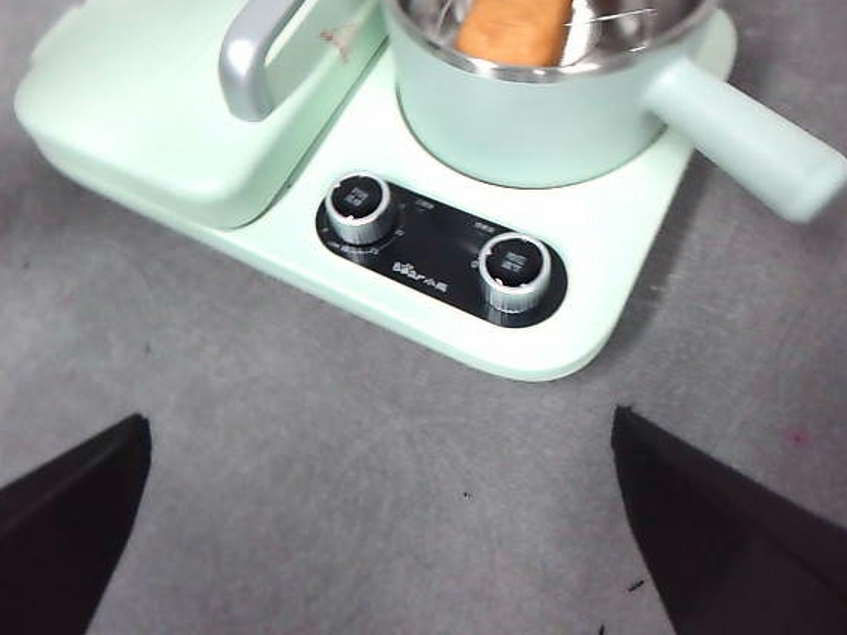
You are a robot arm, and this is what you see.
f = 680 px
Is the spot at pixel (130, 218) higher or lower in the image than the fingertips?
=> The spot at pixel (130, 218) is higher in the image.
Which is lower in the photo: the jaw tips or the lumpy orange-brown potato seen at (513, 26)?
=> In the photo, the jaw tips appear lower than the lumpy orange-brown potato seen at (513, 26).
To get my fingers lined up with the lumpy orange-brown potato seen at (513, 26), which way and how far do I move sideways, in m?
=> Just about 0.057 metres right.
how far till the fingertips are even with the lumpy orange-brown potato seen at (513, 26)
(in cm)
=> Estimated 20.9 centimetres.
